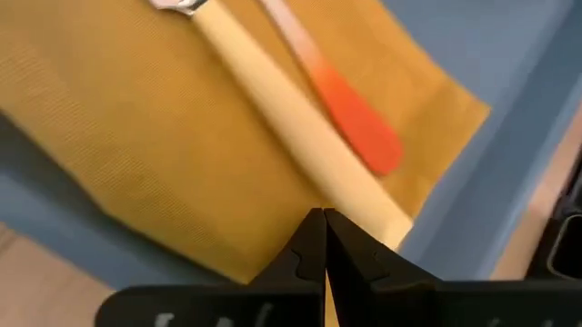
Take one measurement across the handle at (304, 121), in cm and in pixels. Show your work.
True span ≈ 1.7 cm
Edges: (282, 140), (317, 111)
Apparent span = √((317 - 282)² + (140 - 111)²) = 45 px
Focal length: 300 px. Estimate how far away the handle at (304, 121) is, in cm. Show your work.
Distance = focal length · true span / apparent span = 300 · 1.7 / 45 = 11.3 cm
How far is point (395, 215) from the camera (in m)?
0.12
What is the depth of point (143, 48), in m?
0.09
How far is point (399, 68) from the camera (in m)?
0.13
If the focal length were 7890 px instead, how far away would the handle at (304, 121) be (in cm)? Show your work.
Distance = focal length · true span / apparent span = 7890 · 1.7 / 45 = 298.1 cm
